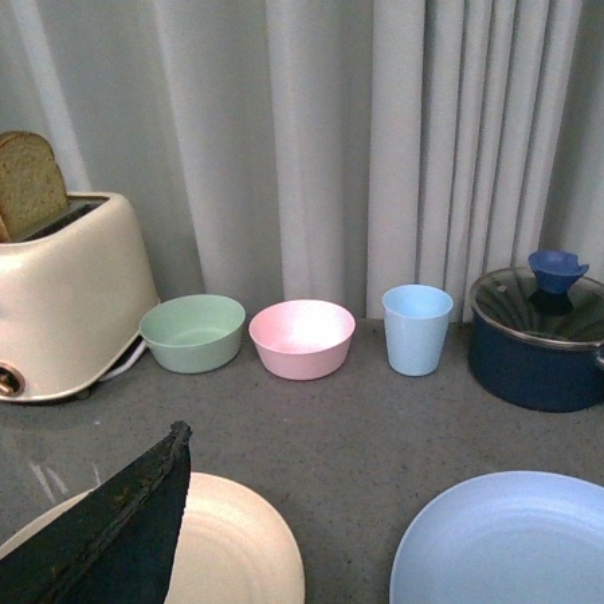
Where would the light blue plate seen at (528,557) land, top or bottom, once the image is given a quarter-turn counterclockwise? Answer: top
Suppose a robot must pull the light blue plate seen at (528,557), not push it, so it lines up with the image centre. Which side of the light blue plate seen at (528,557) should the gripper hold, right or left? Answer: left
